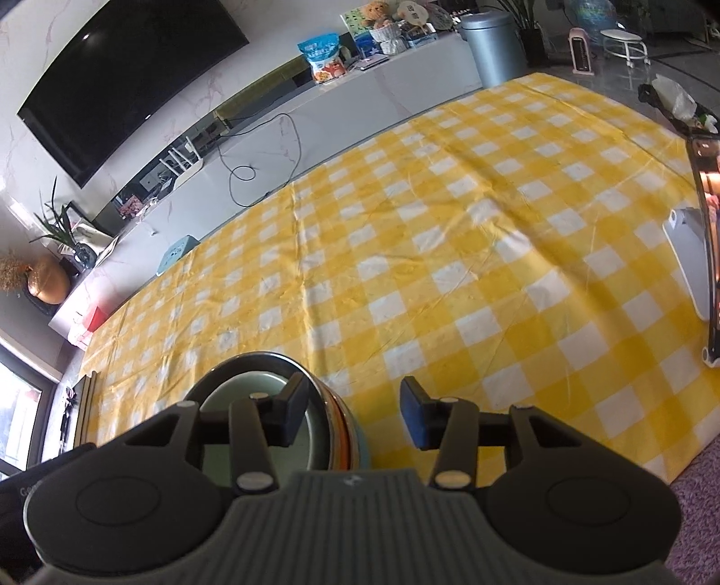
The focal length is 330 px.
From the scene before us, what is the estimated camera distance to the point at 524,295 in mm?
249

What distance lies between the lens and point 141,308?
1.901ft

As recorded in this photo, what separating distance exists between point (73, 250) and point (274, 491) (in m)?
2.31

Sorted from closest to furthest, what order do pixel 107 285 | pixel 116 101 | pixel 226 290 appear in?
pixel 226 290
pixel 116 101
pixel 107 285

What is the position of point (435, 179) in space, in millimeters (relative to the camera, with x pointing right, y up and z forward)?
(99, 152, 388)

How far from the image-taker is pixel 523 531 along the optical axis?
1.58 inches

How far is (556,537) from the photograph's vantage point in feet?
0.12

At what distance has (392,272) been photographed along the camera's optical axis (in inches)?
12.97

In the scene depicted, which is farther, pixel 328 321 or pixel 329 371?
pixel 328 321

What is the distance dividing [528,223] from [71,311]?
2.56 meters

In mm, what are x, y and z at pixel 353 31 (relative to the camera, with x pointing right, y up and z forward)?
(-6, 1352, 1272)

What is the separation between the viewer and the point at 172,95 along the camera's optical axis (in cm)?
122.8

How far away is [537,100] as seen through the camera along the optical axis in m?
0.41

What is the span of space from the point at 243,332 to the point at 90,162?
1785 millimetres

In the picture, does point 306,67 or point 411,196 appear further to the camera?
point 306,67

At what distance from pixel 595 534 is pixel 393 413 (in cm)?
21.5

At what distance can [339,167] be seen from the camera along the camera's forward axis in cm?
51.6

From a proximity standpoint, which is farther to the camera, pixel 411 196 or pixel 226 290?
pixel 226 290

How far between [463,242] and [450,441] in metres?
0.27

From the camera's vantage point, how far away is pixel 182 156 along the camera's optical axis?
4.928 ft

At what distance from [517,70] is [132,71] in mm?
1794

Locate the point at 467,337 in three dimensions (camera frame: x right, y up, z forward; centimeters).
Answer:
(8.9, -2.6, 25.4)

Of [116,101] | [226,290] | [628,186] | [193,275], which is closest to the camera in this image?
[628,186]
